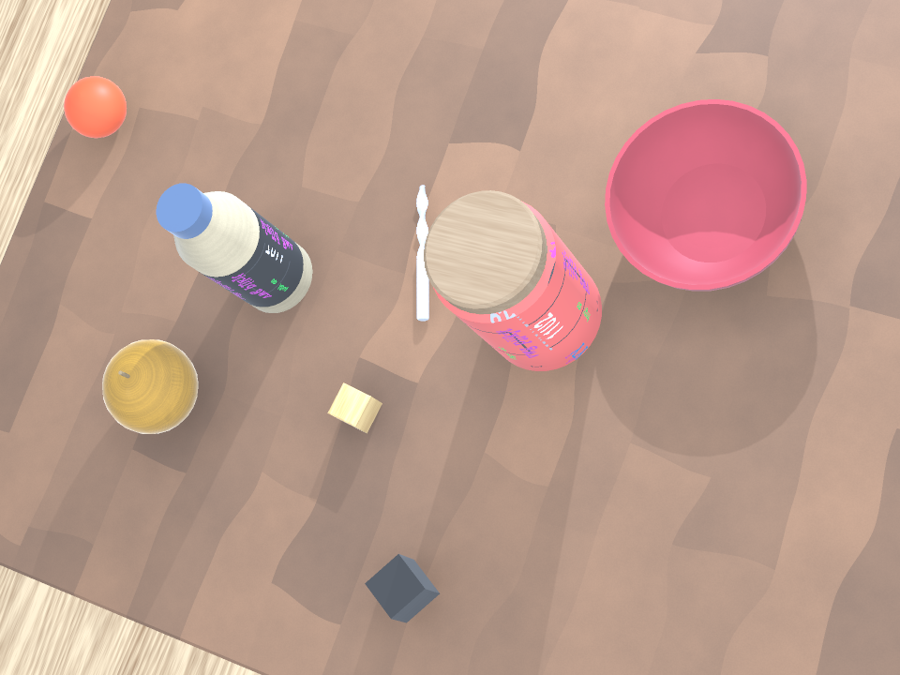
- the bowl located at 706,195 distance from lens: 93.8 cm
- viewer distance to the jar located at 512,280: 82.0 cm
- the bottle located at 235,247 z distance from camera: 92.3 cm
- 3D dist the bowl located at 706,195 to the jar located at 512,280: 18.0 cm
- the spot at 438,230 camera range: 84.2 cm
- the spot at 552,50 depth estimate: 100.2 cm
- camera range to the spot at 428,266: 83.8 cm
